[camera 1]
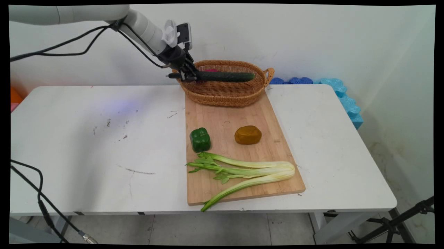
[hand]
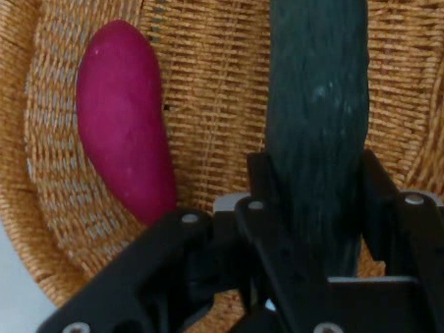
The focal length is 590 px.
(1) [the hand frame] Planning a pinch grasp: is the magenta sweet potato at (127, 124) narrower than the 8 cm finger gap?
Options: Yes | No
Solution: Yes
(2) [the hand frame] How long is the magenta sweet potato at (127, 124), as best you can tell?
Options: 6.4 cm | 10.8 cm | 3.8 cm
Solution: 10.8 cm
